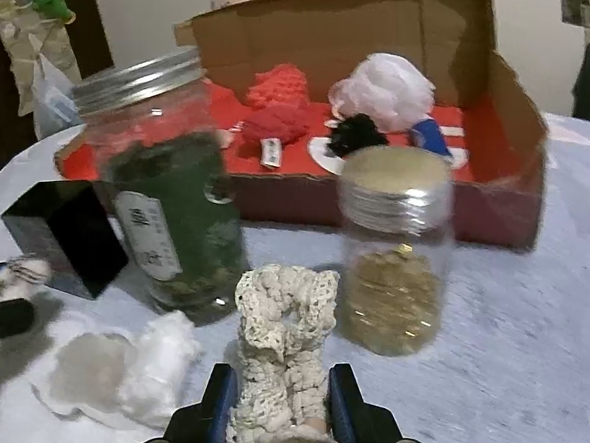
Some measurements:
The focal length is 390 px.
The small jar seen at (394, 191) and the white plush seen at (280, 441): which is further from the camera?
The small jar lies farther out.
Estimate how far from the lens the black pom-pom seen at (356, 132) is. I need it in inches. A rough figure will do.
It's 11 inches away.
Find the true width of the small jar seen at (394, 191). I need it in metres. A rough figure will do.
Just about 0.04 metres.
